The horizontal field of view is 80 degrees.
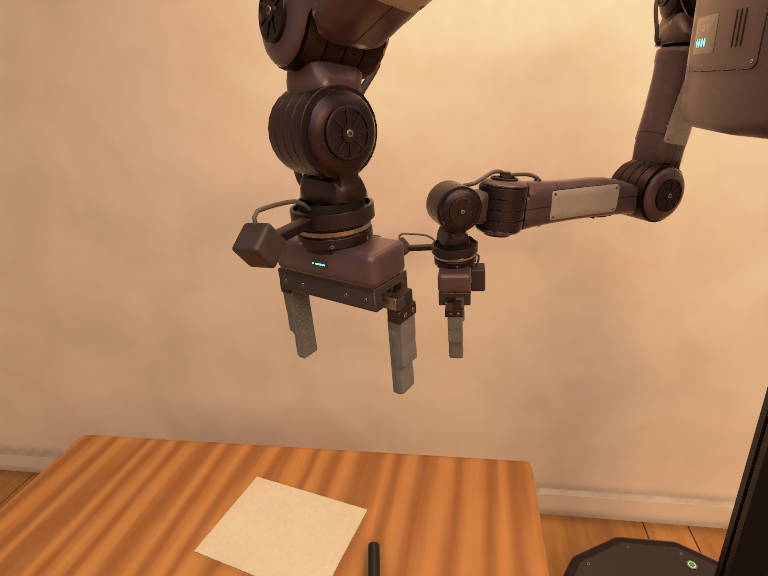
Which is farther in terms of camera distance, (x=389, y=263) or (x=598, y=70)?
(x=598, y=70)

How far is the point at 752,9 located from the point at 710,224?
2.585ft

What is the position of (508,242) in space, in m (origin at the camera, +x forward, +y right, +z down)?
(1.216, 0.329, -0.120)

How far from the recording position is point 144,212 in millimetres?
1372

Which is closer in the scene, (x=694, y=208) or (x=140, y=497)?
(x=140, y=497)

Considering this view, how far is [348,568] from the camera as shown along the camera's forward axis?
0.595 metres

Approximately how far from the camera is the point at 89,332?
1603 millimetres

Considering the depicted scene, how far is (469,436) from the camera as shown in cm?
149.5

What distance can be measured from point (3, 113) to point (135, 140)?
1.349ft

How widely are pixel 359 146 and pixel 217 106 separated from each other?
1.031 m

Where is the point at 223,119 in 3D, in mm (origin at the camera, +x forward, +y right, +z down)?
(1218, -424, -445)

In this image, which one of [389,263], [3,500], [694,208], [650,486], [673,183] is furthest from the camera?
[3,500]

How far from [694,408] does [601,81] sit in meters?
0.943

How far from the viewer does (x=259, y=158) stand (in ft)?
4.079

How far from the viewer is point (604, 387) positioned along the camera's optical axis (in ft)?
4.389

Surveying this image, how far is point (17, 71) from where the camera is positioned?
126.5 centimetres

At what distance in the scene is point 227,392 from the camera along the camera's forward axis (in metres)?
1.602

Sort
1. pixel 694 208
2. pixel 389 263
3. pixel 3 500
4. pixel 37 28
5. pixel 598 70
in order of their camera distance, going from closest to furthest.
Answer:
pixel 389 263, pixel 598 70, pixel 694 208, pixel 37 28, pixel 3 500

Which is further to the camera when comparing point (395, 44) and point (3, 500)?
point (3, 500)

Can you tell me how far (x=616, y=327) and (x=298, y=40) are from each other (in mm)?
1210

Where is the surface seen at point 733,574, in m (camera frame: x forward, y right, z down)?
(0.867, 0.658, 0.539)

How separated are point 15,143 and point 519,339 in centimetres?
158.2

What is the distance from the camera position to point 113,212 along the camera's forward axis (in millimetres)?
1391
